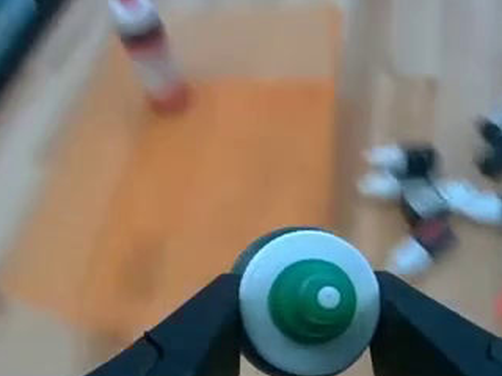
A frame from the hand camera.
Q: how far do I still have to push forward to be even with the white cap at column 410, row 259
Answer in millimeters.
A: 186mm.
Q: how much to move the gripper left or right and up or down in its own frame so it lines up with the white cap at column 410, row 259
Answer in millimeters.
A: Right by 80mm; down by 78mm.
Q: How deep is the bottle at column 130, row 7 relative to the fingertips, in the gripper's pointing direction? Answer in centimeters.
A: 29.7cm.
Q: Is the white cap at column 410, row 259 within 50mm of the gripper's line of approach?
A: No.
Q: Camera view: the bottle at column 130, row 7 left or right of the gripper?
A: Left.
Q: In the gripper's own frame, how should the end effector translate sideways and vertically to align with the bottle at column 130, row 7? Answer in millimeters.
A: Left by 106mm; up by 69mm.
